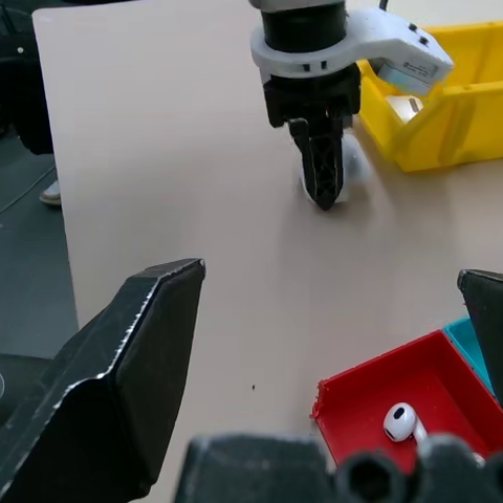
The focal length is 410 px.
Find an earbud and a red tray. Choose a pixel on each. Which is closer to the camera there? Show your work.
Earbud: at (403, 424), depth ≈ 20.0 cm
Red tray: at (427, 374), depth ≈ 22.8 cm
Compare the depths: 20.0 < 22.8
Closer to the camera: earbud
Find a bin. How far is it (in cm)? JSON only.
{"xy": [501, 105], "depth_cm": 32.1}
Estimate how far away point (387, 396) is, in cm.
21.9
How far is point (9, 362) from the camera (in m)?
0.378
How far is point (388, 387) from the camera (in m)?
0.222
